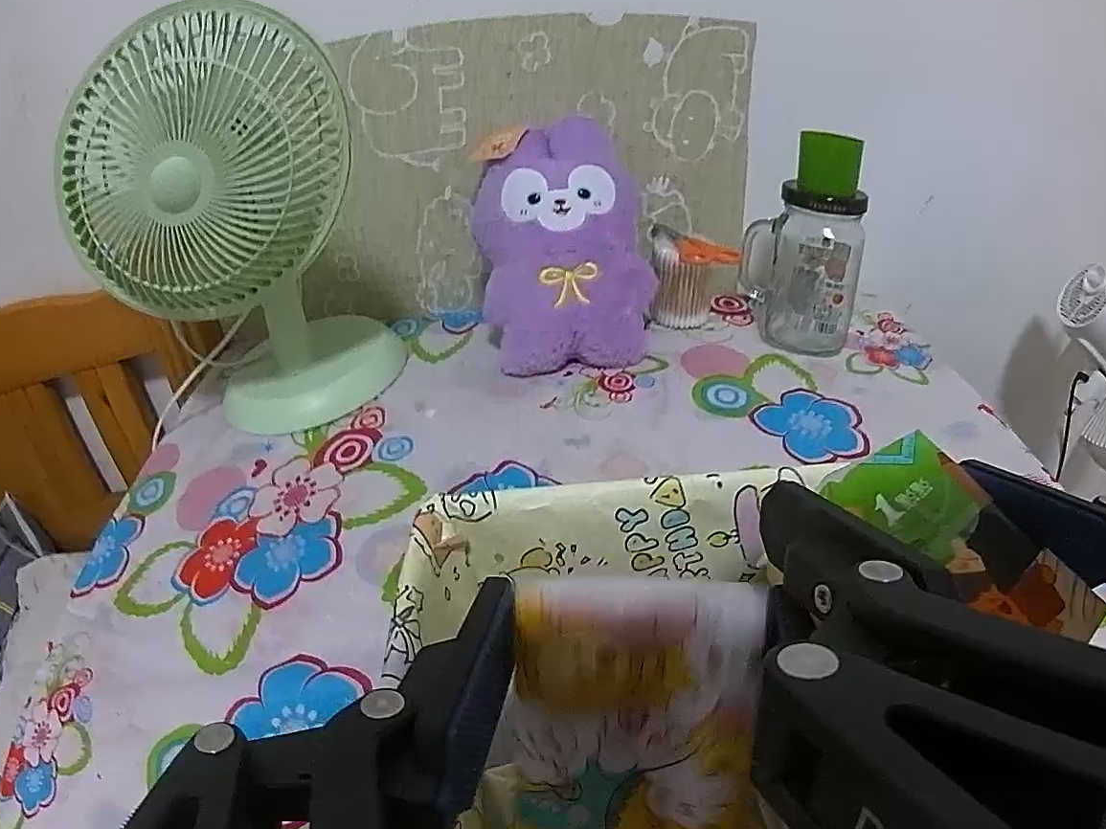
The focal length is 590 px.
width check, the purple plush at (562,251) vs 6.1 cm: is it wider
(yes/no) Yes
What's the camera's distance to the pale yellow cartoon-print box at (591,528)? 20.8 cm
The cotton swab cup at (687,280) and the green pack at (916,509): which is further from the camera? The cotton swab cup
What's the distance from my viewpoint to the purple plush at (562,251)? 42.3 cm
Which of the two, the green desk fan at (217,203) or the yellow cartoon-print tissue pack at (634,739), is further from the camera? The green desk fan
